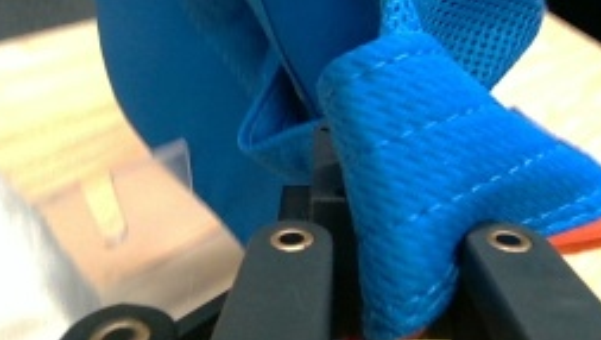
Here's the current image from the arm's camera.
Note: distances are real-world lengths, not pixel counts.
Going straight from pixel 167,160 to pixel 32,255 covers 8.5 cm.
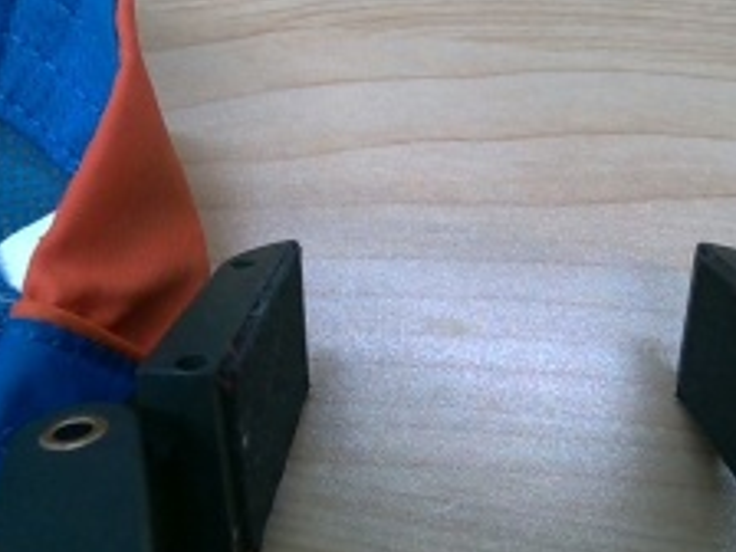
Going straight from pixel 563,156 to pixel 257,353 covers 7.6 cm.
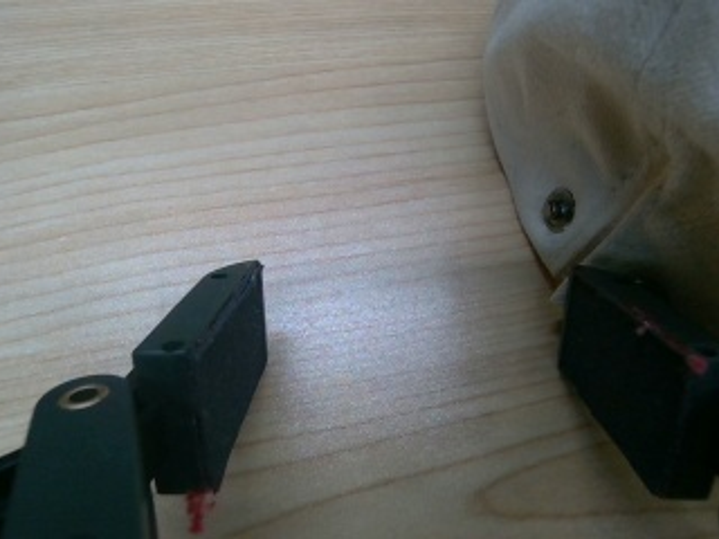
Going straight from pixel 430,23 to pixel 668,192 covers 11.8 cm.
